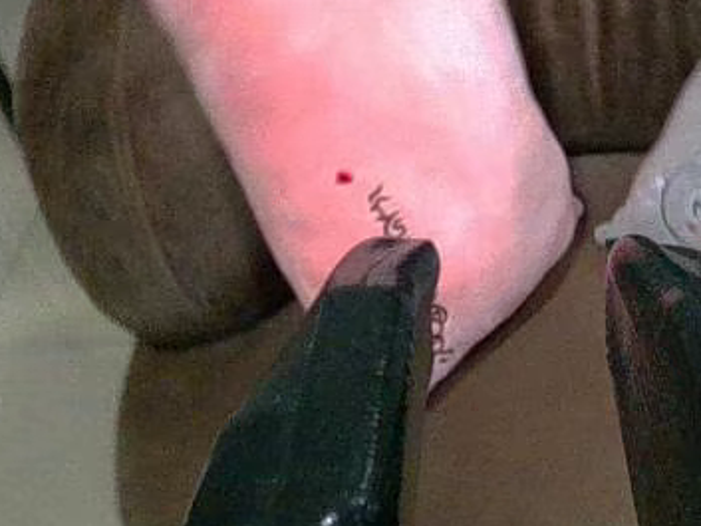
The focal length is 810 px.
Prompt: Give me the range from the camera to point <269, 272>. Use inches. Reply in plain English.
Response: In this image, the depth of point <269, 272> is roughly 23.7 inches.

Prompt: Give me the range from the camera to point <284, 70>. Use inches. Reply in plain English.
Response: In this image, the depth of point <284, 70> is roughly 18.1 inches.

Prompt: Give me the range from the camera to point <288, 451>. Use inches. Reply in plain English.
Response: In this image, the depth of point <288, 451> is roughly 2.5 inches.

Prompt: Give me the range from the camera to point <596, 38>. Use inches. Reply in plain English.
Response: In this image, the depth of point <596, 38> is roughly 25.0 inches.

